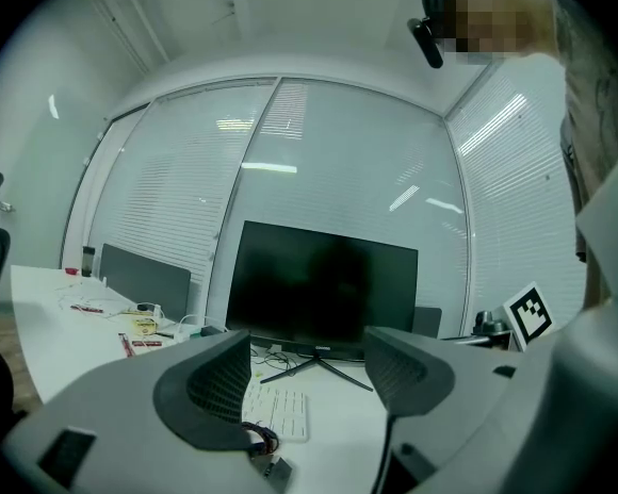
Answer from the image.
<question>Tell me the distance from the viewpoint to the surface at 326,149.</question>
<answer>29.5 inches</answer>
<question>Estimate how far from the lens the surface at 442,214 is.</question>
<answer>27.9 inches</answer>
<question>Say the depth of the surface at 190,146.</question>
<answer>29.3 inches</answer>
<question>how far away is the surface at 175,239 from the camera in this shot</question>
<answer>25.4 inches</answer>
